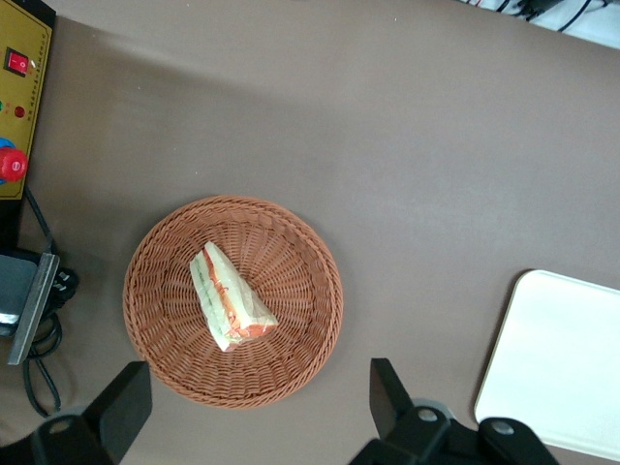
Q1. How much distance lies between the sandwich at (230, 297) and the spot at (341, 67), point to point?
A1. 35.0 centimeters

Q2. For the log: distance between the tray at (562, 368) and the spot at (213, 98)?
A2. 66.7 centimeters

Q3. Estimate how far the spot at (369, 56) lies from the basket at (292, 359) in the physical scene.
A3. 44.6 centimeters

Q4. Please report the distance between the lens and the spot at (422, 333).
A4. 57.3 centimeters

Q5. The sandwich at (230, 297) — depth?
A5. 45.2 centimeters

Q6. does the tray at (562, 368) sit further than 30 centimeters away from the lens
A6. yes

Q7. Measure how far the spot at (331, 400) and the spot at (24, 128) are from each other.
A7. 56.7 centimeters

